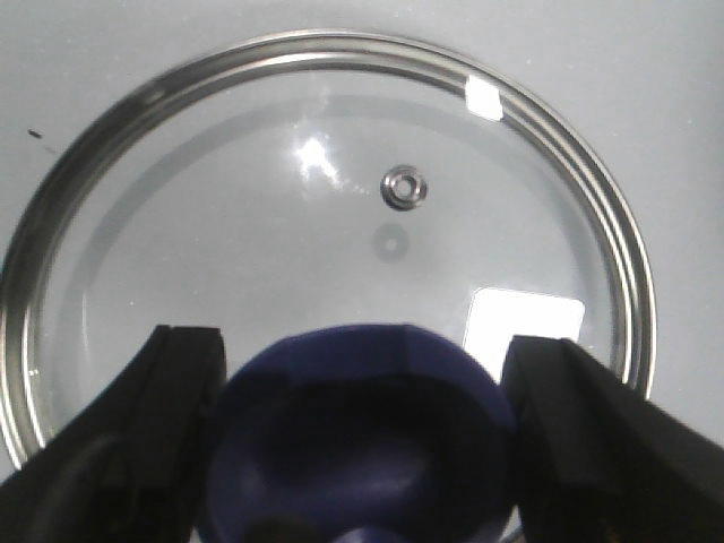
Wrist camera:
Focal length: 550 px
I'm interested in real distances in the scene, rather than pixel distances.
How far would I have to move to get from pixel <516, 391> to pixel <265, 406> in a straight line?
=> They're about 44 millimetres apart.
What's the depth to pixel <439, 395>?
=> I'd say 95 millimetres.
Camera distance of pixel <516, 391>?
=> About 100 millimetres.
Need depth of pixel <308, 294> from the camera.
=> Roughly 160 millimetres.
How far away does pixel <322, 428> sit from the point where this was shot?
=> Its depth is about 95 millimetres.
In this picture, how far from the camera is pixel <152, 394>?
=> 88 millimetres.
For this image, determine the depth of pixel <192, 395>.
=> 88 millimetres or so.
